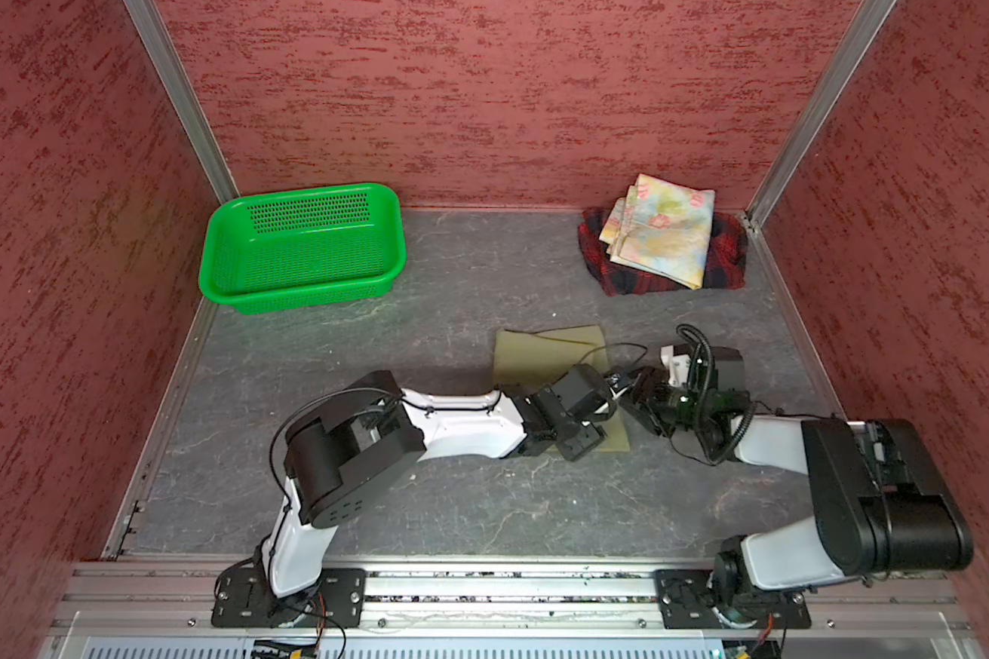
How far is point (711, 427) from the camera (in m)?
0.716
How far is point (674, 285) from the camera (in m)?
1.067
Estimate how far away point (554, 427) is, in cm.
69.5
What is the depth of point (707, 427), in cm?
72.3
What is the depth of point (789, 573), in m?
0.582
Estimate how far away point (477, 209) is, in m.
1.269
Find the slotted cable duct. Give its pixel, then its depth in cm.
(704, 657), 71.8 cm
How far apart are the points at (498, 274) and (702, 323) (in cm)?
40.9
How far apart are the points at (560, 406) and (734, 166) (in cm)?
77.7
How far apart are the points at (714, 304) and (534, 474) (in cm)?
51.1
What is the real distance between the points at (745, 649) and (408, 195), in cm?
99.5
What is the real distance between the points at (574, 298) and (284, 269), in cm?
59.3
